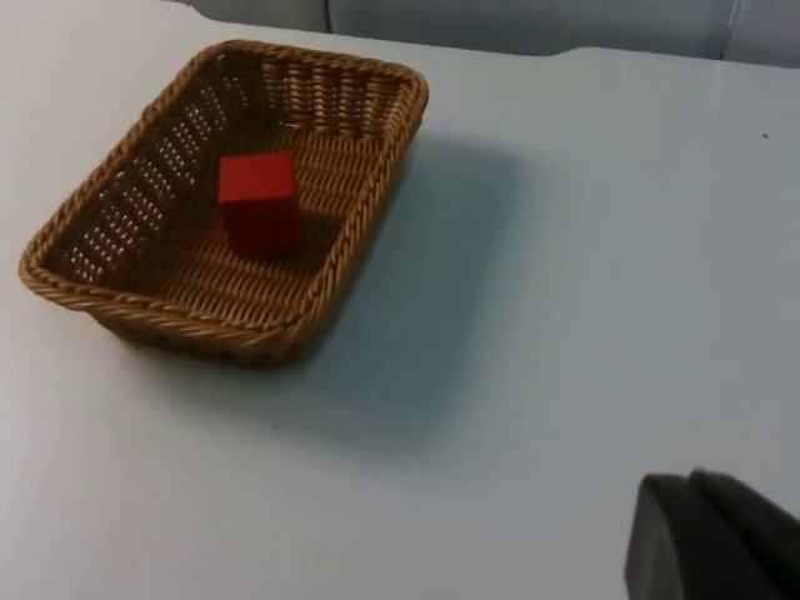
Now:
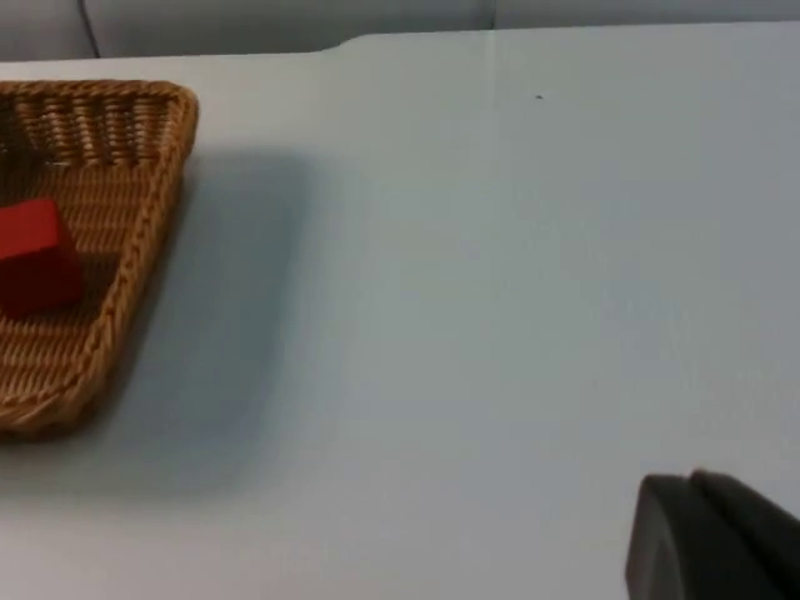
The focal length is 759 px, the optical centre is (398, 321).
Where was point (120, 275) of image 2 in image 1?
[344, 235]
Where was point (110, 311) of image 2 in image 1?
[333, 266]
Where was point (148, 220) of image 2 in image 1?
[373, 190]
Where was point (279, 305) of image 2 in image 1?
[475, 289]
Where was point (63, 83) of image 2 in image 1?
[306, 51]
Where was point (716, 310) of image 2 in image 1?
out of view
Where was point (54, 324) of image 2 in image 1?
[272, 268]
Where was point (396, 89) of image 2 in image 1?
[616, 102]
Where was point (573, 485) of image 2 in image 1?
hidden
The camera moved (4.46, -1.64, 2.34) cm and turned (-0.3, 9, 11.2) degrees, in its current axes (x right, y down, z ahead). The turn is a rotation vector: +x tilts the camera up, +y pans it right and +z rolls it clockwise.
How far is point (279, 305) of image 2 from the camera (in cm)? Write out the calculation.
Same point in image 1: (475, 289)
Lens distortion: small
With the camera's turn undone = (475, 289) rotated by (0.3, -9, -11.2) degrees = (348, 282)
Parallax in x = 348 - 279 = 69 px
Pixels from centre = 348 - 398 = -50 px
Depth = (focal length × move right - pixels from centre × move ahead) / parallax = (759 × 4.46 - (-50) × 2.34) / 69 = (3385.14 - (-117)) / 69 = 3502.14 / 69 = 50.8 cm
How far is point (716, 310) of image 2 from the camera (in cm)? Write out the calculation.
Same point in image 1: out of view, so can't triangulate
Depth by eye ≈ 49.6 cm
